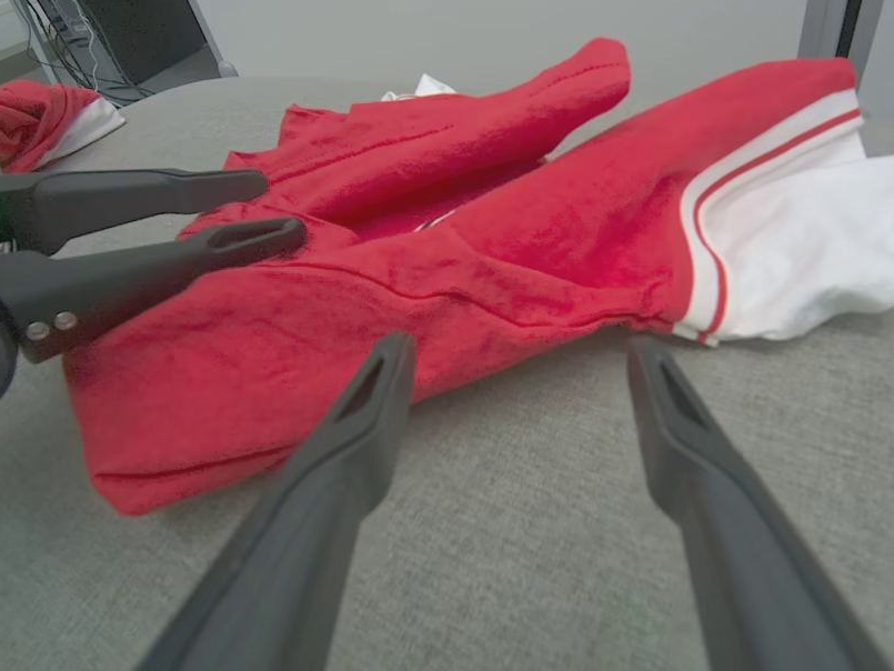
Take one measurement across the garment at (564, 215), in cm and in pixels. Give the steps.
Actual span ≈ 27.9 cm
Endpoints: (92, 343), (857, 136)
Apparent span = √((857 − 92)² + (343 − 136)²) = 793 px
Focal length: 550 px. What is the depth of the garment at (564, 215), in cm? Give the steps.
Depth = focal length × actual span ÷ apparent span = 550 × 27.9 ÷ 793 = 19.4 cm
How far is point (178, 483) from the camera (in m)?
0.139
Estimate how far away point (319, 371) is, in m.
0.143
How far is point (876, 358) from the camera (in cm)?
16.3
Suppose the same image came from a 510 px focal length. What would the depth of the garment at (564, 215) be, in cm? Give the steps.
Depth = focal length × actual span ÷ apparent span = 510 × 27.9 ÷ 793 = 17.9 cm
